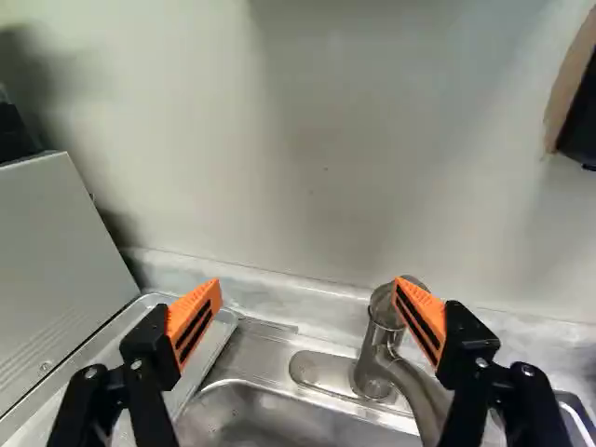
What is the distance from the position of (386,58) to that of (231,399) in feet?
1.671

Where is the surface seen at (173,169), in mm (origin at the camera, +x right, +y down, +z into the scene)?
(-220, -109, 363)

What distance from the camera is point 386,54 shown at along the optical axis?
223mm

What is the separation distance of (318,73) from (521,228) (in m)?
0.312

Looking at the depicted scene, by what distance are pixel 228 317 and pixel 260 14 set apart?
1.480 feet

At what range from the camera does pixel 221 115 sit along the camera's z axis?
0.298 m

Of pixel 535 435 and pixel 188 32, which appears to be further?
pixel 188 32

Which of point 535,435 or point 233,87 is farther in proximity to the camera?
point 233,87

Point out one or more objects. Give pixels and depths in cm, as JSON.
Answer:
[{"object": "tap", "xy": [375, 358], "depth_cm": 26.6}]

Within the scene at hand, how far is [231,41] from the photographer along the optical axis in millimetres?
250

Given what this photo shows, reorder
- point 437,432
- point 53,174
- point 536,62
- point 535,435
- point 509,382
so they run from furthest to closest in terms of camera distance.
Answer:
point 53,174 > point 536,62 > point 437,432 > point 509,382 > point 535,435

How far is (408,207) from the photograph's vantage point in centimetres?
29.8

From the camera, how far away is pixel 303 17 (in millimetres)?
223

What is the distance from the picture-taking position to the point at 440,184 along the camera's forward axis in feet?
0.898

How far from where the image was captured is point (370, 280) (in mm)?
378

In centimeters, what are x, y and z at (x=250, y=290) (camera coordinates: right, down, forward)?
(-11.0, 10.7, 43.0)

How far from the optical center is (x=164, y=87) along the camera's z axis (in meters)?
0.297

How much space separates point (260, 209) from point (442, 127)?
0.268 m
